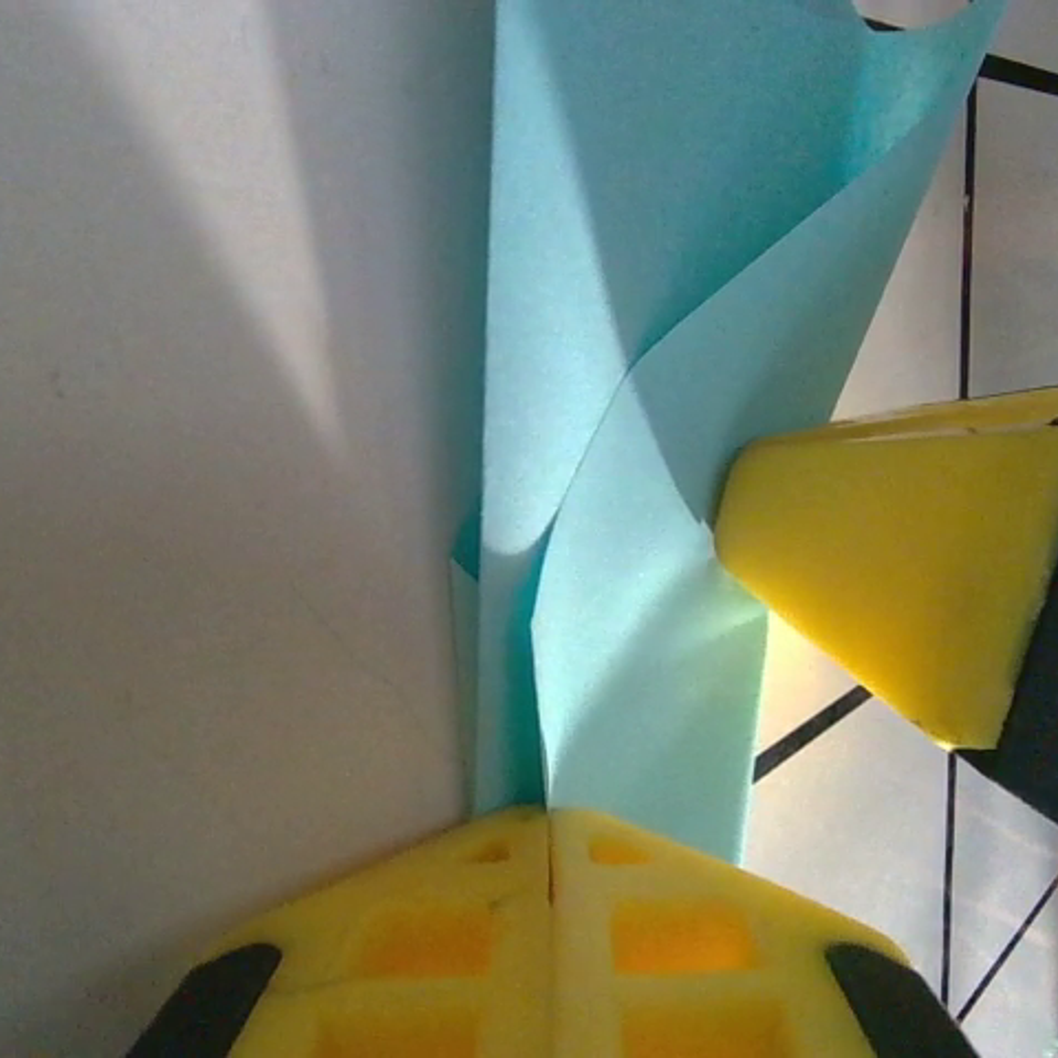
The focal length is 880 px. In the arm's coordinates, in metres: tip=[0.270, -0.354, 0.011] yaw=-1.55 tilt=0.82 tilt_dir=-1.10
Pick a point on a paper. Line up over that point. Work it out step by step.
Paper: pixel (715, 164)
Spot straight below the gripper: (524, 843)
Gap right in the picture ≈ 0.025 m
Gap up in the picture ≈ 0.075 m
Picture right, in the arm's axes = (cos(yaw), sin(yaw)) = (cos(-1.55), sin(-1.55)) = (0.021, -1.000)
Picture up, in the arm's axes = (-sin(yaw), cos(yaw)) = (1.000, 0.021)
Move = gap right × picture right + gap up × picture up = 0.025 × (0.021, -1.000) + 0.075 × (1.000, 0.021) = (0.076, -0.023) m
Target = tip + move = (0.270, -0.354) + (0.076, -0.023) = (0.346, -0.377) m
Distance to move = √(0.076² + (-0.023)²) = 0.079 m
Lined up before moving (within 0.02 m)? 0.079 ≥ 0.02, so no
